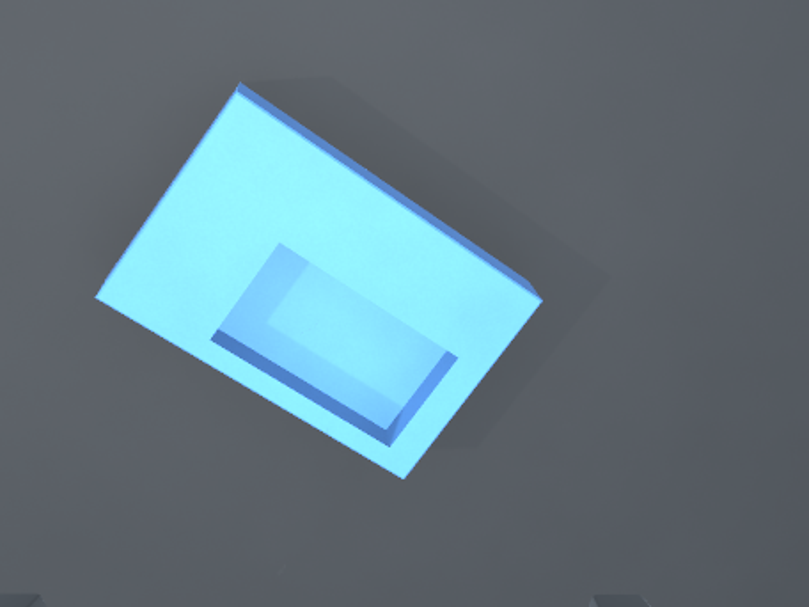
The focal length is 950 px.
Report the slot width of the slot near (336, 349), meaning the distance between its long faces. ~0.030 m
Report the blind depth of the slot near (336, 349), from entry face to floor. ~0.010 m
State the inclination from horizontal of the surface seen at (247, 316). ~0 deg
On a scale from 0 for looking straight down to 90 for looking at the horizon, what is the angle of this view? ~21 deg
